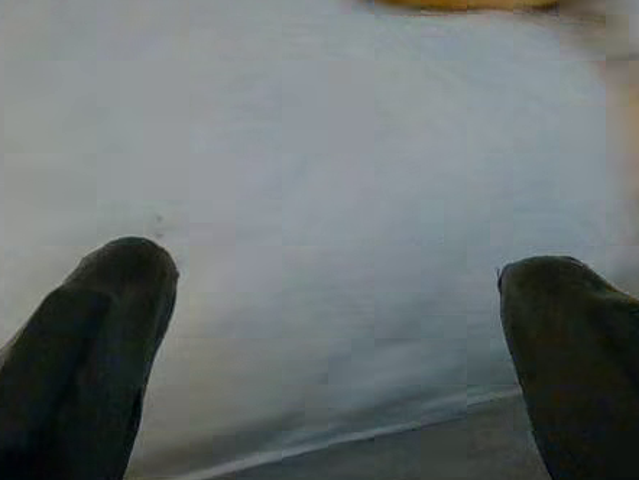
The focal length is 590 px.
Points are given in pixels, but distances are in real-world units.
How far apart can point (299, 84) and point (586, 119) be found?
0.617ft

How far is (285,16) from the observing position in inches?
19.02

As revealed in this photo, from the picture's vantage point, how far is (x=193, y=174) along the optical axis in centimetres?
33.3

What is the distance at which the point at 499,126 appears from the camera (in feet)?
1.235

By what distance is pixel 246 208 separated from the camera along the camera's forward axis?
1.049ft

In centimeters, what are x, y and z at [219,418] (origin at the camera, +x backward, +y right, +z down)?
(-28.6, -4.9, 8.7)

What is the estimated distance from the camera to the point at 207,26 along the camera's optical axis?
1.541ft

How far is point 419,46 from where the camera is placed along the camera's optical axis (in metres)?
0.440

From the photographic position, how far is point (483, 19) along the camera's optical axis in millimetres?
474

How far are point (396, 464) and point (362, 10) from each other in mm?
351

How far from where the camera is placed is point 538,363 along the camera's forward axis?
3.60 inches

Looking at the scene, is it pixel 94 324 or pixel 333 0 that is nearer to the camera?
pixel 94 324

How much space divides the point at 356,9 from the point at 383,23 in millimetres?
36

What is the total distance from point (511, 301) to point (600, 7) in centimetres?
42.3

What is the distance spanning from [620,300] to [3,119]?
0.380 meters

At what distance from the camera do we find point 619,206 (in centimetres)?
35.3

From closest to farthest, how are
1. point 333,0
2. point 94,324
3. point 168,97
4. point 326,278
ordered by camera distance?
1. point 94,324
2. point 326,278
3. point 168,97
4. point 333,0

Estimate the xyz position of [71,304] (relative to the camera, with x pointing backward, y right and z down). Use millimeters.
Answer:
(-74, -32, 8)

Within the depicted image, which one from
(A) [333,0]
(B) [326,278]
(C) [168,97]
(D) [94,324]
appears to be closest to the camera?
(D) [94,324]

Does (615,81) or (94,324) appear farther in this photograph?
(615,81)

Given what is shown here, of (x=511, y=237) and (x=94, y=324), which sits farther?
(x=511, y=237)

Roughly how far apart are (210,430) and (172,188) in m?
0.130

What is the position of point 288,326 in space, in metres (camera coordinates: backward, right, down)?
(-0.297, -0.016, 0.044)
